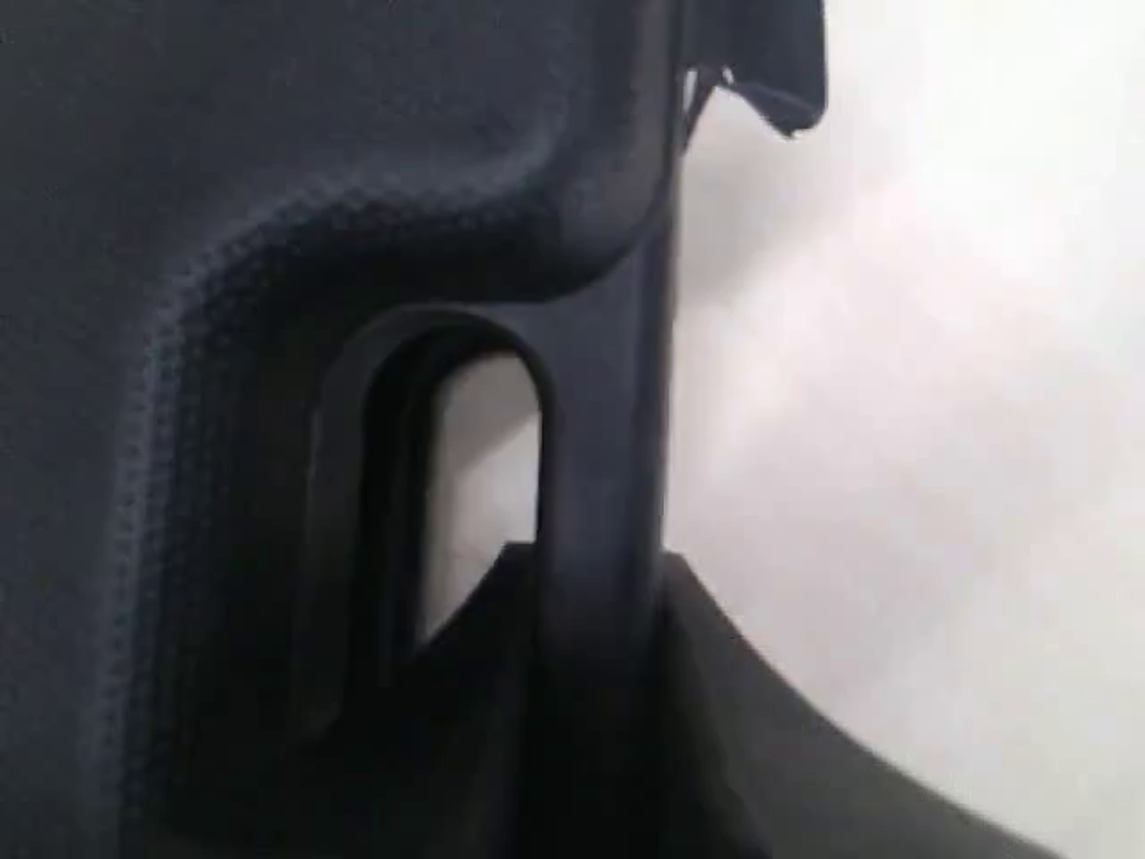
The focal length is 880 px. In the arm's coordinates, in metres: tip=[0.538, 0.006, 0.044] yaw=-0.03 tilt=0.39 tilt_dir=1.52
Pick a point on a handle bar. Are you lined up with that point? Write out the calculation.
Handle bar: at (607, 412)
Spot straight below the gripper: (582, 642)
Offset right in the picture ~ 0.001 m
Offset up in the picture ~ 0.031 m
Picture right, in the arm's axes = (cos(yaw), sin(yaw)) = (cos(-0.03), sin(-0.03)) = (1.000, -0.030)
Picture up, in the arm's axes = (-sin(yaw), cos(yaw)) = (0.030, 1.000)
Move = offset right * picture right + offset up * picture up = 0.001 * (1.000, -0.030) + 0.031 * (0.030, 1.000) = (0.002, 0.031) m
New position = tip + move = (0.538, 0.006) + (0.002, 0.031) = (0.540, 0.037) m
Length of the move = sqrt(0.002**2 + 0.031**2) = 0.031 m
Lined up (within 0.02 m)? 0.031 >= 0.02, so no
